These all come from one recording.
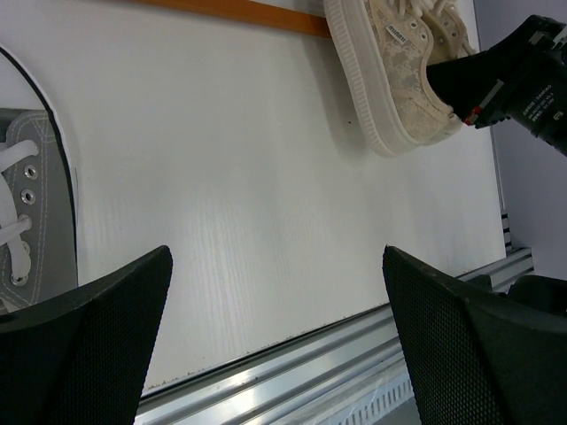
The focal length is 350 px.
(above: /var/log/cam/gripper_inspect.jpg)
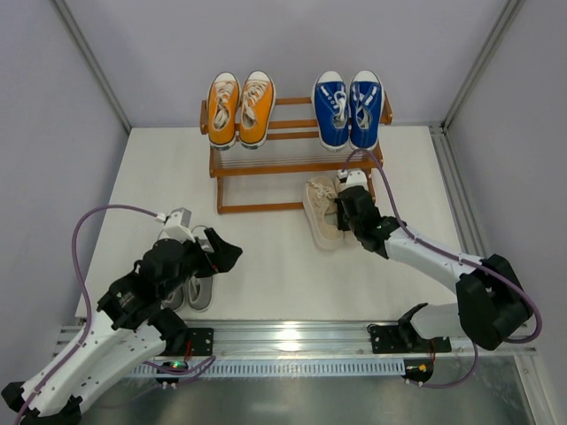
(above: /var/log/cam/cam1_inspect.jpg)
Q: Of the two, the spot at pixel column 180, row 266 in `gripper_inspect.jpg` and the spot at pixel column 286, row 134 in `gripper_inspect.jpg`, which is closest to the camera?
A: The spot at pixel column 180, row 266 in `gripper_inspect.jpg`, by the look of it.
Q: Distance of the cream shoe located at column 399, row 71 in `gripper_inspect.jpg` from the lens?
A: Roughly 34.8 centimetres.
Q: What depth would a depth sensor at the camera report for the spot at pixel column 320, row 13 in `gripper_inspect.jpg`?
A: That's 41.2 centimetres.
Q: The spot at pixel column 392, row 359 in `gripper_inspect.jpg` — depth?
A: Around 45.3 centimetres.
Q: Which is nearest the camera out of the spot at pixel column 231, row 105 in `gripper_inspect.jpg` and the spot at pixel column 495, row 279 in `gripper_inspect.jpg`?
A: The spot at pixel column 231, row 105 in `gripper_inspect.jpg` is nearer.
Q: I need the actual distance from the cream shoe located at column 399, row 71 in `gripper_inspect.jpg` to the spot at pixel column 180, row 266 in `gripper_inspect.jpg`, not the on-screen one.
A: 28.4 centimetres or so.
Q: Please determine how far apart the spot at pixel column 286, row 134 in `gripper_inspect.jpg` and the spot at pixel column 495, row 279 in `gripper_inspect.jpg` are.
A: approx 50.7 centimetres
